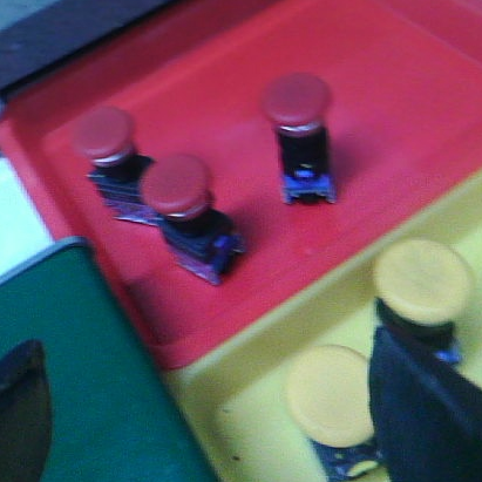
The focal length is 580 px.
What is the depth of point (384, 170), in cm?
36.1
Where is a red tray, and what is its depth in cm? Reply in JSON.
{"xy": [438, 75], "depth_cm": 39.6}
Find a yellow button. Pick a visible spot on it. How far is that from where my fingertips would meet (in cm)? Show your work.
Where the fingertips would meet: pixel (216, 378), depth ≈ 11.7 cm
Yellow button: pixel (326, 385), depth ≈ 21.7 cm
Ahead = object depth − fingertip depth = 21.7 − 11.7 = 10.0 cm
Right of the fingertips ≈ 4.4 cm
Down from the fingertips ≈ 3.0 cm
Straight-line distance = √(ahead² + right² + down²) = √(10.0² + 4.4² + 3.0²) = 11.3 cm
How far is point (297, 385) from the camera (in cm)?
22.0
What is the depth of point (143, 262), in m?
0.362
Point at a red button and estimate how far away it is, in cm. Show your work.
Location: (297, 99)
Edge pixels: (262, 99), (328, 99)
Size in the image = 328 − 262 = 66 px
Real size ≈ 3.5 cm
Depth = focal length × real size ÷ size in the image = 580 × 3.5 ÷ 66 = 30.8 cm
